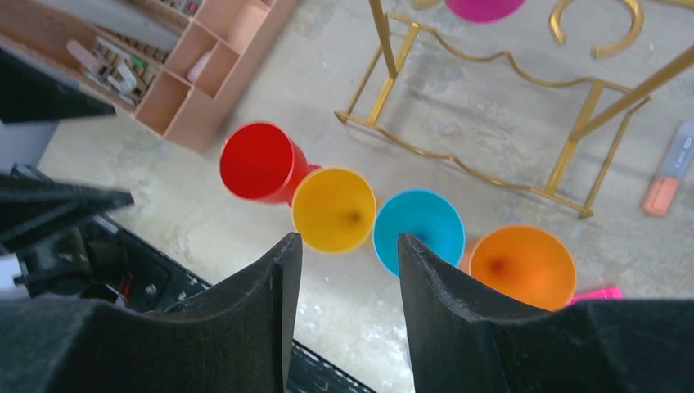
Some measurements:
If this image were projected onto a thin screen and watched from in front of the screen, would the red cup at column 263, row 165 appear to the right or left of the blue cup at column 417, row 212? left
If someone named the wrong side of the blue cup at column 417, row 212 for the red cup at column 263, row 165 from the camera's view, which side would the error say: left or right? right
